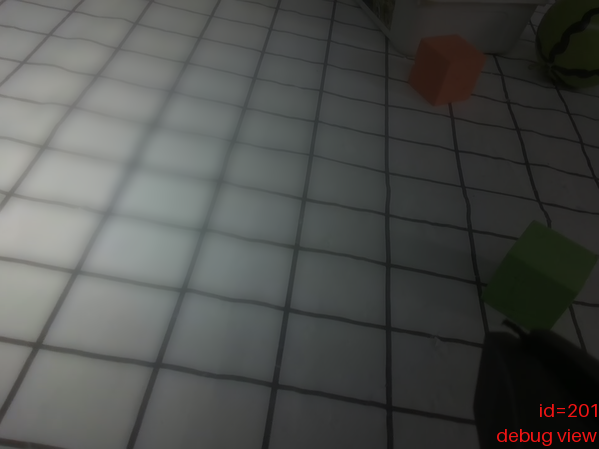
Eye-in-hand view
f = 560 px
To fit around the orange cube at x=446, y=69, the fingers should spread 1.9 inches.
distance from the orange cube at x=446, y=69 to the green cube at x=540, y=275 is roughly 7.1 inches
